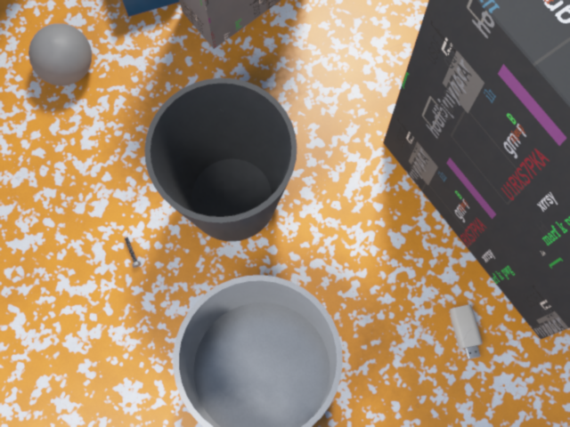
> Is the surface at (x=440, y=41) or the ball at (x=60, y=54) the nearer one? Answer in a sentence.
It's the surface at (x=440, y=41).
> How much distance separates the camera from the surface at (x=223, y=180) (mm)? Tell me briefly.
561 millimetres.
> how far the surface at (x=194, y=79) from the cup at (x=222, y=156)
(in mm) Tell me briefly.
Somewhere around 61 millimetres.
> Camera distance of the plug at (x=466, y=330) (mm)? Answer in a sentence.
The plug at (x=466, y=330) sits about 532 millimetres away.
